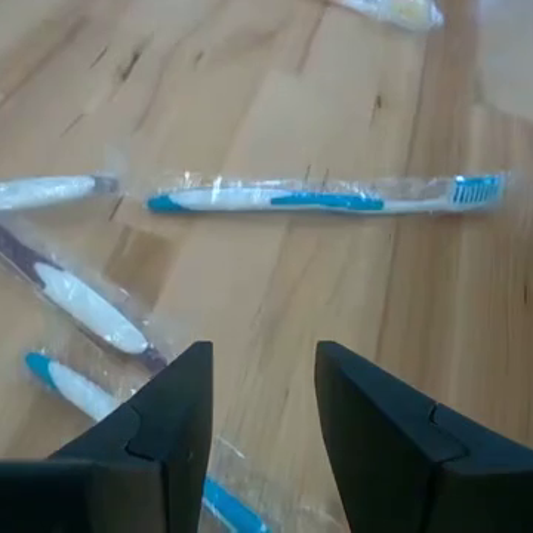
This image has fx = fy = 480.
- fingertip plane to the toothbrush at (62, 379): 6.2 cm
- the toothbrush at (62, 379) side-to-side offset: 7.4 cm to the left
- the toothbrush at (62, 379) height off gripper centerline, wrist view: 4.7 cm down
